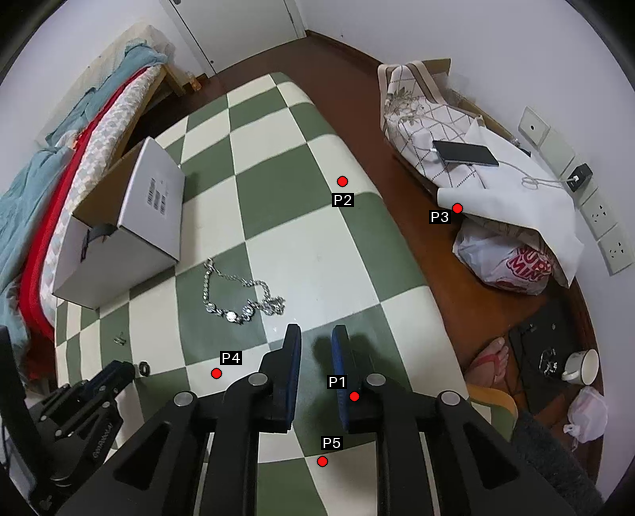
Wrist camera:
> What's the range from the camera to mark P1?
Mark P1 sits about 7.2 centimeters away.
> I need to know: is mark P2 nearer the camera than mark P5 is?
No
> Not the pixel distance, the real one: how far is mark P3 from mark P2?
That's roughly 34.3 centimeters.
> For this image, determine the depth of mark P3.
Close to 40.6 centimeters.
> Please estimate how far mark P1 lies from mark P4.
Around 11.9 centimeters.
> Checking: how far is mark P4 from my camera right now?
About 15.1 centimeters from the camera.
